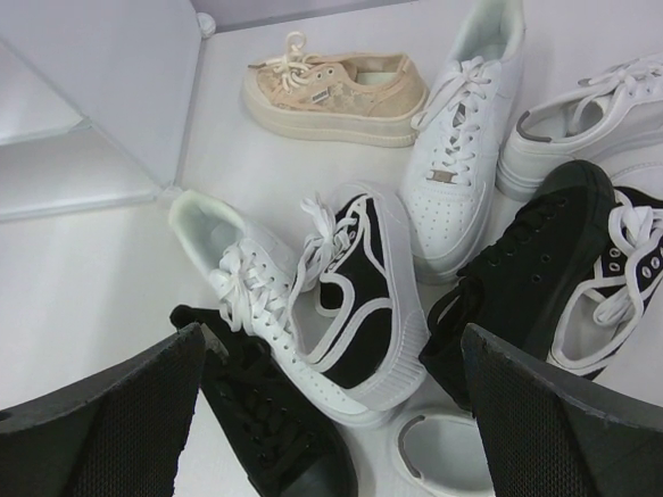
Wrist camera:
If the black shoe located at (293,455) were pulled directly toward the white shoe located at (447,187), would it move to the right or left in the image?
Right
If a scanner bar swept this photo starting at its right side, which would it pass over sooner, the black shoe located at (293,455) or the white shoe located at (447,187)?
The white shoe
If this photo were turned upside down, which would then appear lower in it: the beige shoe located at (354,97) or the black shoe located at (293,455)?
The beige shoe
